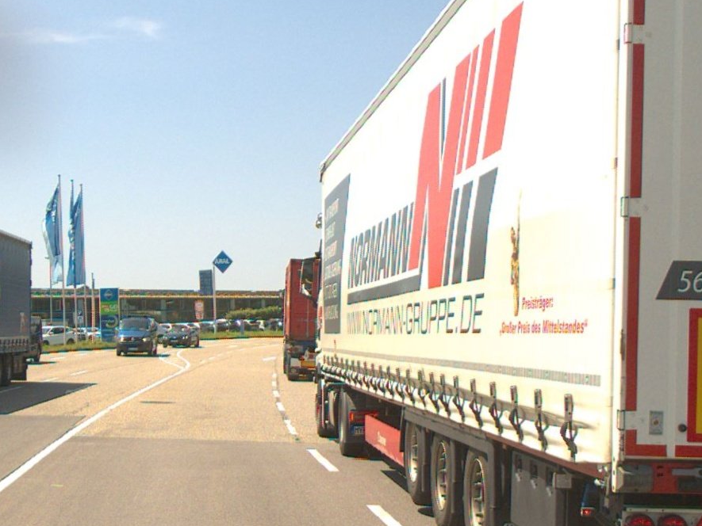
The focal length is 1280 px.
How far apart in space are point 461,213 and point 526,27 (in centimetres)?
181

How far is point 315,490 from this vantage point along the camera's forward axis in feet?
42.2

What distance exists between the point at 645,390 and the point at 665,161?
999 millimetres

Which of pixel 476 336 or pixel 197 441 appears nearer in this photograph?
pixel 476 336

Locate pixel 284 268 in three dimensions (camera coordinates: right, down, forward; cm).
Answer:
(-260, 23, 5023)

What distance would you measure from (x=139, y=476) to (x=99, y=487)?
3.67 ft

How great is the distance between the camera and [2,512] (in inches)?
427

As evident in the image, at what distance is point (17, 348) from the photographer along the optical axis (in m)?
35.3

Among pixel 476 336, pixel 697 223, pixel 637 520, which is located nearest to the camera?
pixel 697 223

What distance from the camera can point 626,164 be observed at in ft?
18.8

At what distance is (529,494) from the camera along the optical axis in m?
7.72

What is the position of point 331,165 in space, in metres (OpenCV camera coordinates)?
(-0.28, -1.31, 18.14)

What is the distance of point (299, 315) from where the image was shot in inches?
1651

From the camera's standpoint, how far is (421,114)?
36.3 ft

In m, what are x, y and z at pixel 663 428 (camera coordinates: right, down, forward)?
(1.25, 0.64, 5.33)

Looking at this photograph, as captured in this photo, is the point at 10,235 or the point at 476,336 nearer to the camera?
the point at 476,336

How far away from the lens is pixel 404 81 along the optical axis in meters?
12.1

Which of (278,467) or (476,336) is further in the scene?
(278,467)

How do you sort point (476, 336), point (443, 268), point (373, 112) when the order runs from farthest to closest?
point (373, 112), point (443, 268), point (476, 336)

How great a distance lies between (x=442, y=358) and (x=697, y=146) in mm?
4576

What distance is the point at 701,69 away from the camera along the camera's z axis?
543 cm

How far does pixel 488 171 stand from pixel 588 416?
2469 millimetres

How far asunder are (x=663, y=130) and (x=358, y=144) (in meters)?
9.92
